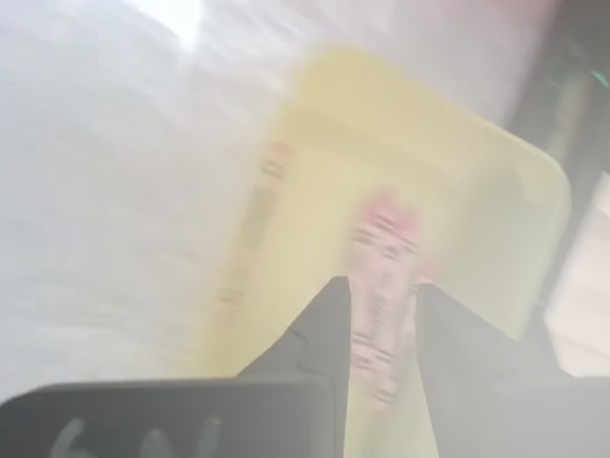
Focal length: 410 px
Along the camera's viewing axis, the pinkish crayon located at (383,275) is 0.21 meters out.
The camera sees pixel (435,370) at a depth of 0.08 meters.
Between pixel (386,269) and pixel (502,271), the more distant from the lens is pixel (386,269).
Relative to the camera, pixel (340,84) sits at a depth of 0.20 meters.
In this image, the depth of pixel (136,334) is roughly 0.20 meters.
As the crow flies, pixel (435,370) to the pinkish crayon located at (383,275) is 0.13 meters.
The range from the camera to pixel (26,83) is 0.17 meters.
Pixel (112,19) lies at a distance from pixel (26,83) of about 0.04 meters.
